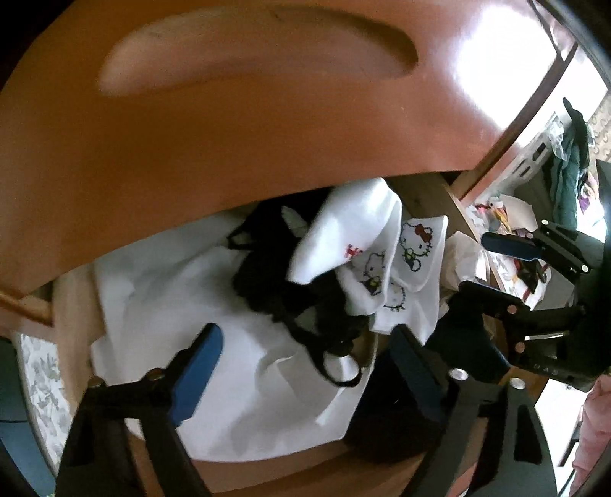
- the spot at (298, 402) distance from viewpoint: 12.7 cm
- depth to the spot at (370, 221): 15.3 cm
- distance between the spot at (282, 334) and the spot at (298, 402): 4.9 cm
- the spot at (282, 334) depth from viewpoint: 15.7 cm
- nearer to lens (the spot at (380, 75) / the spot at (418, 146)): the spot at (380, 75)
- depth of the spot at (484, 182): 17.6 cm
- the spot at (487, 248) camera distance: 16.2 cm
